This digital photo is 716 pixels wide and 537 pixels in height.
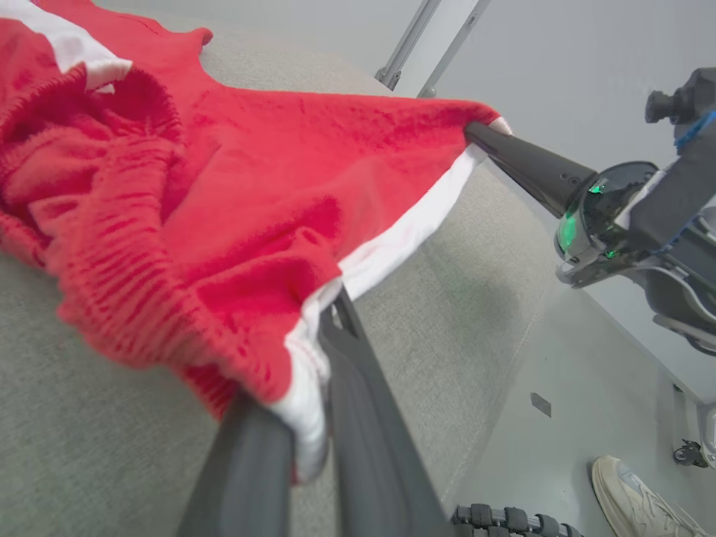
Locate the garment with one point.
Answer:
[202, 187]

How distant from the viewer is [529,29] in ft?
3.177

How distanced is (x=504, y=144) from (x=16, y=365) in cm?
25.9

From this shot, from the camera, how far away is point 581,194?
20.6 cm

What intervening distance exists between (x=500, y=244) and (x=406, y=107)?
0.173 m

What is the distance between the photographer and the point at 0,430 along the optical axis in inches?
3.61

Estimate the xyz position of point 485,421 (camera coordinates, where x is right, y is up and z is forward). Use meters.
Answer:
(0.070, -0.085, 0.210)

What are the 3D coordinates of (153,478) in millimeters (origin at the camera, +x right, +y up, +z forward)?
(-64, -67, 109)

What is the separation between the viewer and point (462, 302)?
0.265 meters

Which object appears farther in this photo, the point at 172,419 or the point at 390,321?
the point at 390,321

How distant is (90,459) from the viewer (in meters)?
0.102

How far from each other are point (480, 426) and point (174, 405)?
15.8cm

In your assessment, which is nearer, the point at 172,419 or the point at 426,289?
the point at 172,419

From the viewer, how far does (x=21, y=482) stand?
0.089m

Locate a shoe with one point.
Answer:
[634,499]

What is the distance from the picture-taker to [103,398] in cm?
11.1

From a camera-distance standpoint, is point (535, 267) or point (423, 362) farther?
point (535, 267)

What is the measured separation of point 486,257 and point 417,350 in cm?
14.8

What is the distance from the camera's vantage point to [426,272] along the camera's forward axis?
25.7 centimetres
